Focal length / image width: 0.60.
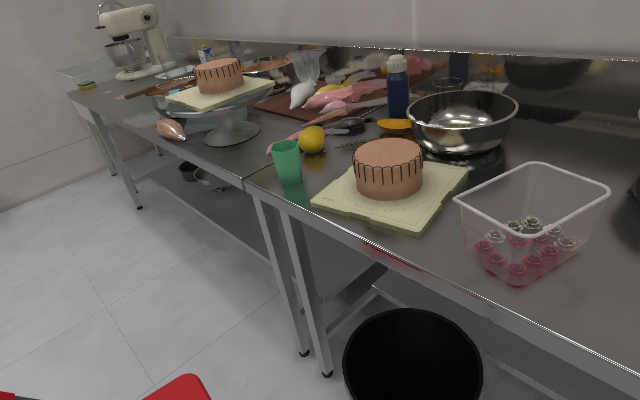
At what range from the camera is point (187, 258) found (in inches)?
82.10

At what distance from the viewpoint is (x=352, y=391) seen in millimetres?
938

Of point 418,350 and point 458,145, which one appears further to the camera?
point 418,350

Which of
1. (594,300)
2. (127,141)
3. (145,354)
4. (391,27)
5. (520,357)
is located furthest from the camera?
(127,141)

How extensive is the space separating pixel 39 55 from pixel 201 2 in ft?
5.213

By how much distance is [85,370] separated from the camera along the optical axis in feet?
5.129

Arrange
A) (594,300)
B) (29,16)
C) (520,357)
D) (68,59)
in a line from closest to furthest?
1. (594,300)
2. (520,357)
3. (29,16)
4. (68,59)

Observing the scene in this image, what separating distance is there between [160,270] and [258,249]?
0.656 meters

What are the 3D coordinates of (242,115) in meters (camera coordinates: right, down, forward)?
(-0.272, -0.297, 1.367)

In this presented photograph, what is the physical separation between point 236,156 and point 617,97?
929 mm

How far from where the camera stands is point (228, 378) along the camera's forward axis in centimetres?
143.2

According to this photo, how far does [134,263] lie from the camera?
2121mm

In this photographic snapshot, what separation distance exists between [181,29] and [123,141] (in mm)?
1430

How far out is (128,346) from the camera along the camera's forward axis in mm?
1634

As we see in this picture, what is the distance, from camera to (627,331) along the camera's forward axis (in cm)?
46.5

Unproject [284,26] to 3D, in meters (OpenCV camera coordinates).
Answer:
(-0.149, -0.728, 1.632)

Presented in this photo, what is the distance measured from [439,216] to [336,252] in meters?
0.950

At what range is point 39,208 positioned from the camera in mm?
2879

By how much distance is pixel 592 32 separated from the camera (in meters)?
0.876

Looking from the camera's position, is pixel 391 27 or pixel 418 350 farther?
pixel 391 27

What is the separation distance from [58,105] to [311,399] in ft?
9.534

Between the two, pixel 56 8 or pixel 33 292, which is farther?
pixel 56 8

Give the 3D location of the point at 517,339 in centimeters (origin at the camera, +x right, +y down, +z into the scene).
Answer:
(59.1, 41.7, 116.4)
